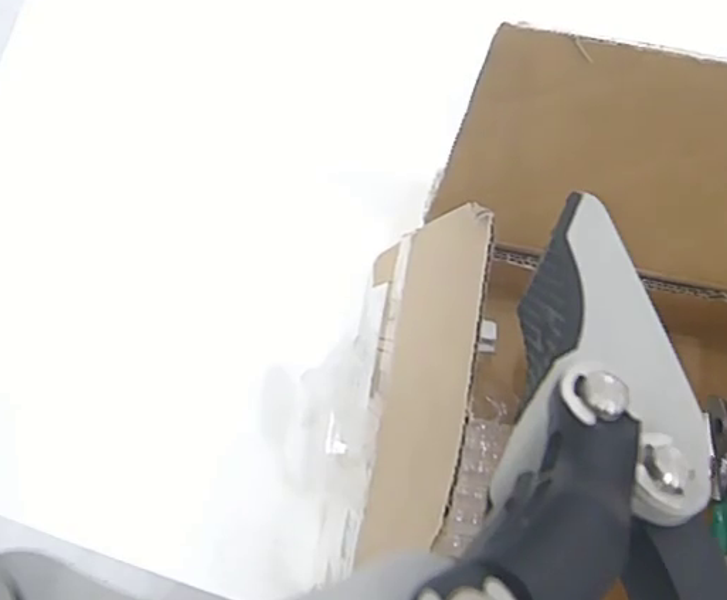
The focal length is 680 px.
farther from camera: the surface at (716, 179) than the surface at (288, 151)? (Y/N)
N

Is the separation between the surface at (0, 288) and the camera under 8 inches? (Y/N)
N

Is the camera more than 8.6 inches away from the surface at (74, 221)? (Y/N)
Y

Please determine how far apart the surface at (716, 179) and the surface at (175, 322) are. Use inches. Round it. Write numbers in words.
Fourteen inches

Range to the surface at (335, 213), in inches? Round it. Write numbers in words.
Twenty inches

